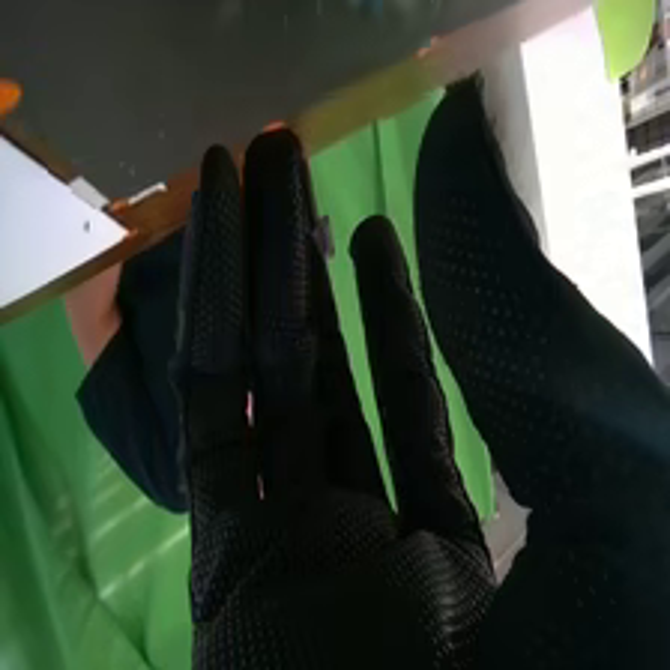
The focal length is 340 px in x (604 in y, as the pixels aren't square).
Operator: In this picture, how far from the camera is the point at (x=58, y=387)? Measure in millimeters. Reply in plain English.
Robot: The camera sees the point at (x=58, y=387) at a depth of 1046 millimeters.
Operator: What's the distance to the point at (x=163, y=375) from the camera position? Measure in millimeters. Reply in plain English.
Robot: The range from the camera to the point at (x=163, y=375) is 673 millimeters.
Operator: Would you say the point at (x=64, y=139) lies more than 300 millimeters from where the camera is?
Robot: nope
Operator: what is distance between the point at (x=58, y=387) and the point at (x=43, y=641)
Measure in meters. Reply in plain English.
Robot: The vector from the point at (x=58, y=387) to the point at (x=43, y=641) has a length of 0.443 meters.
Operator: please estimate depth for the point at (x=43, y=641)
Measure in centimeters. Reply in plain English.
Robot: In camera coordinates, the point at (x=43, y=641) has a depth of 104.0 centimeters.
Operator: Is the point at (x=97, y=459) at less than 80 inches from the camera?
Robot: yep
